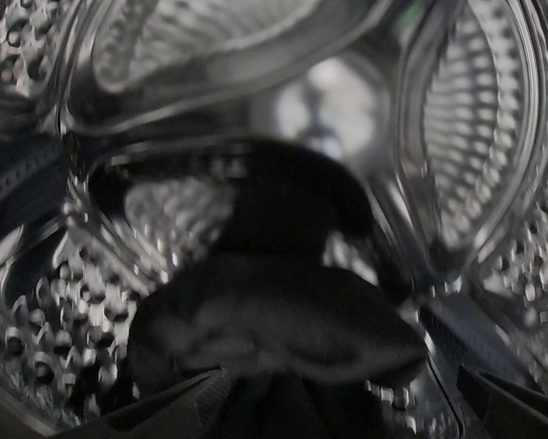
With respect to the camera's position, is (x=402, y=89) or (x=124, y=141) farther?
(x=124, y=141)

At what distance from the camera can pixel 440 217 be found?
0.220 m

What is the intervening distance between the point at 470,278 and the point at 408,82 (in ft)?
0.826

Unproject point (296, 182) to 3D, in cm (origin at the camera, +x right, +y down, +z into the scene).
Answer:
(1.9, -3.1, 20.7)

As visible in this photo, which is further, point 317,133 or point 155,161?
point 155,161

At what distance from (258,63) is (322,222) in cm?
14.0

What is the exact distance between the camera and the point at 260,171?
20.4 cm

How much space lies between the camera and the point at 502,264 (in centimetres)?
20.5

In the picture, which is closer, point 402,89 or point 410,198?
point 402,89

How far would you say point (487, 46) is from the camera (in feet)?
0.505

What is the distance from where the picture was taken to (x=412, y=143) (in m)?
0.173

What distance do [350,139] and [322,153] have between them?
0.080 ft

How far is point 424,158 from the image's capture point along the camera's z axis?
18.0 centimetres

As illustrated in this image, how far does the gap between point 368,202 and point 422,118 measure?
0.083 metres

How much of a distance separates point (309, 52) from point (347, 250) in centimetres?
17.7

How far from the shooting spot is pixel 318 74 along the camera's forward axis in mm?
155

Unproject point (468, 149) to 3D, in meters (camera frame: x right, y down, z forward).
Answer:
(0.199, -0.082, 0.202)

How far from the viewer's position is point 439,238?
0.229 meters

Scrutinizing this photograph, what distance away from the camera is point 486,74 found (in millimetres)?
167

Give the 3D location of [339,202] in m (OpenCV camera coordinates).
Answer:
(0.057, -0.015, 0.209)

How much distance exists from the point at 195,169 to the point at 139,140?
0.057m
